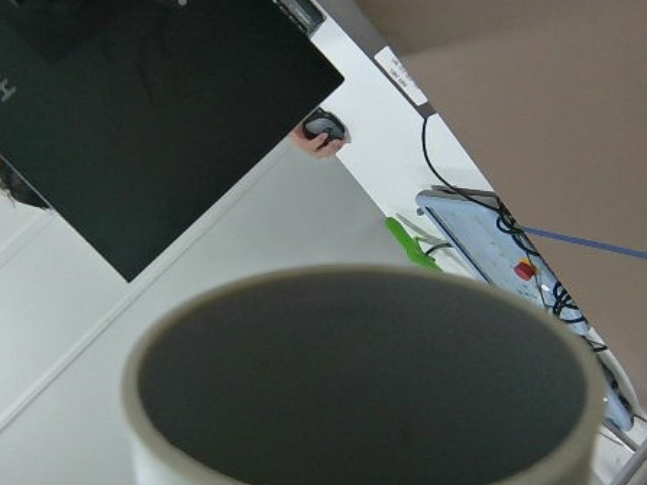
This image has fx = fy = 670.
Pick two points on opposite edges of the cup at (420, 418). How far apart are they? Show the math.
Physical size ≈ 7.7 cm
Endpoints: (128, 418), (599, 418)
Size in pixels = 599 - 128 = 471 px
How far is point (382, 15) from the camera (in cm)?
64.1
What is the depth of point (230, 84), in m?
0.703
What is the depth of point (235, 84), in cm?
70.4
